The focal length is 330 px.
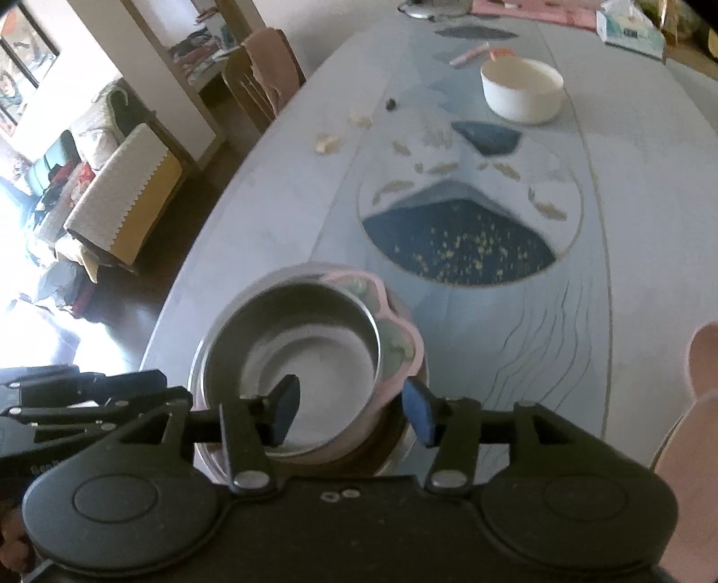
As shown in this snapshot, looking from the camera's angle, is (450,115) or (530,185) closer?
(530,185)

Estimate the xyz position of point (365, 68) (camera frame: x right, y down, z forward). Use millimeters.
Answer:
(26, -454, 524)

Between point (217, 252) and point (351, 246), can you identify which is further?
point (217, 252)

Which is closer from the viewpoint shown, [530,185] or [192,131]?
[530,185]

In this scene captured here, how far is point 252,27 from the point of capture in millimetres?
1907

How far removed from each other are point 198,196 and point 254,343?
199.7 centimetres

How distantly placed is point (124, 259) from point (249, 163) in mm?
1473

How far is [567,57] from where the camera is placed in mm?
399

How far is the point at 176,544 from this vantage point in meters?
0.036

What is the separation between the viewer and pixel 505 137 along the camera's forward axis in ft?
1.132

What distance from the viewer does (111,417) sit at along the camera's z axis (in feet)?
0.378

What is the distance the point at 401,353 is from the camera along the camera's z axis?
181 millimetres

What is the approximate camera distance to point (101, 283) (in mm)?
1823

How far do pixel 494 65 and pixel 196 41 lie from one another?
3.988 m

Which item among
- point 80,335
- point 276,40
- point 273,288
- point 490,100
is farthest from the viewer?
point 80,335

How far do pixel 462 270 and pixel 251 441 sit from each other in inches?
10.12

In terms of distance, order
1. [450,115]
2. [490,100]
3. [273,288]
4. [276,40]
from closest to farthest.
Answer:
[273,288] < [490,100] < [450,115] < [276,40]

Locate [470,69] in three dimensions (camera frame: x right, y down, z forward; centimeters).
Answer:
(19.9, -39.8, 43.6)

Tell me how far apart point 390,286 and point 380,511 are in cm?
26.0

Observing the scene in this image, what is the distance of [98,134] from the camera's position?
1.287 meters

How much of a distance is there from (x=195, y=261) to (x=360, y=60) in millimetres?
515

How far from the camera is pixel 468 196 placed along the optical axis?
32.1 cm

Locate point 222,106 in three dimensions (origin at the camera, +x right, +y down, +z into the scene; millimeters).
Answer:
(-1167, -1790, 2469)
